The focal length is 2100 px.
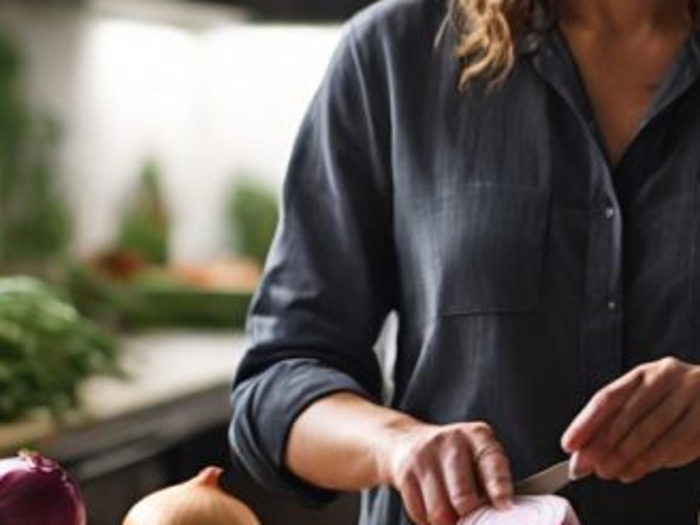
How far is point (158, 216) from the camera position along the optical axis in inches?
189

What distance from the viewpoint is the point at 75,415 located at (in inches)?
118

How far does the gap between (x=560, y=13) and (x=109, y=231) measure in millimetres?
2888

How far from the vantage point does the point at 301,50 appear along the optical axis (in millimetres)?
5149

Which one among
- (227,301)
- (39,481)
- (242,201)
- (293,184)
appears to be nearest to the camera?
(39,481)

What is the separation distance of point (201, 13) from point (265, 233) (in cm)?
54

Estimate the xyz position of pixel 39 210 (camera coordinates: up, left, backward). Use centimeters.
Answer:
(10, 62, -421)

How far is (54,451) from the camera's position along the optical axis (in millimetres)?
2889

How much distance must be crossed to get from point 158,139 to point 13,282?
5.91 feet

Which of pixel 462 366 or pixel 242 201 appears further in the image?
pixel 242 201

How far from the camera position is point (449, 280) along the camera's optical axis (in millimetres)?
1916

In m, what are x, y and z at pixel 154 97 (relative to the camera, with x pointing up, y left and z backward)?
(0.39, 0.46, -4.97)

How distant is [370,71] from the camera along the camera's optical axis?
6.53ft

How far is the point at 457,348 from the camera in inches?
75.8

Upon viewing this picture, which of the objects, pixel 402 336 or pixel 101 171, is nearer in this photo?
pixel 402 336

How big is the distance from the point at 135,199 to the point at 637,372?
3346mm

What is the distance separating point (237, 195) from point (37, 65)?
0.82 meters

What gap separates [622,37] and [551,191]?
18 cm

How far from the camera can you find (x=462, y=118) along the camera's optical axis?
6.42 feet

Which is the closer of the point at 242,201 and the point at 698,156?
the point at 698,156

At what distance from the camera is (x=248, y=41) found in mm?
5176

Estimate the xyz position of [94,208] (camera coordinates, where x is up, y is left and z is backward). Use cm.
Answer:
(12, 56, -469)

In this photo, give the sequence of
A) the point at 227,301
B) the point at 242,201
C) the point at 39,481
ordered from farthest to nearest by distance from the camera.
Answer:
the point at 242,201 → the point at 227,301 → the point at 39,481
